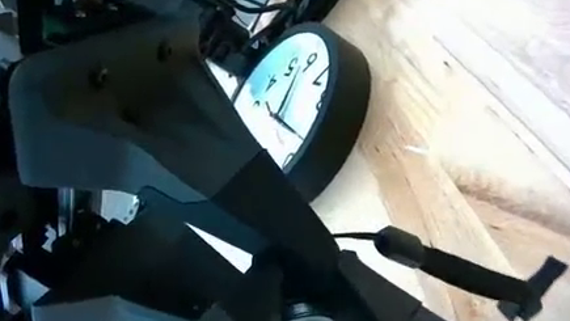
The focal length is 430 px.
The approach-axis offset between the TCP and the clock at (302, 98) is 30.2 centimeters.
